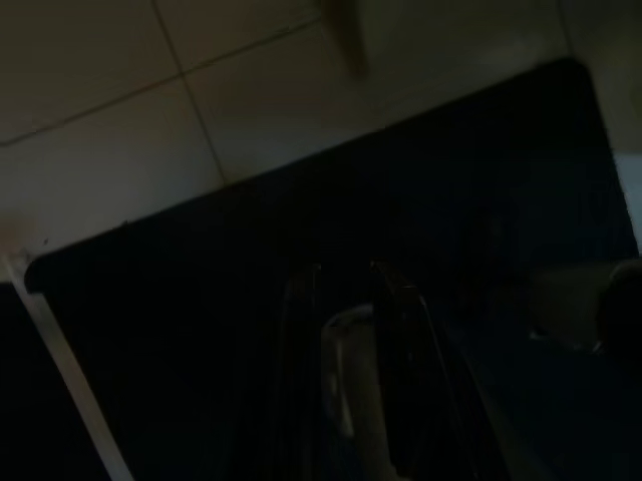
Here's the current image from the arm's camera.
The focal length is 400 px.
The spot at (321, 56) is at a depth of 57.3cm.
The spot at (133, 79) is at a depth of 57.0cm.
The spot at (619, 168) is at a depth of 61.2cm.
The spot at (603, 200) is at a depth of 61.0cm.
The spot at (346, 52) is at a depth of 57.0cm.
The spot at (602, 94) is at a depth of 60.8cm.
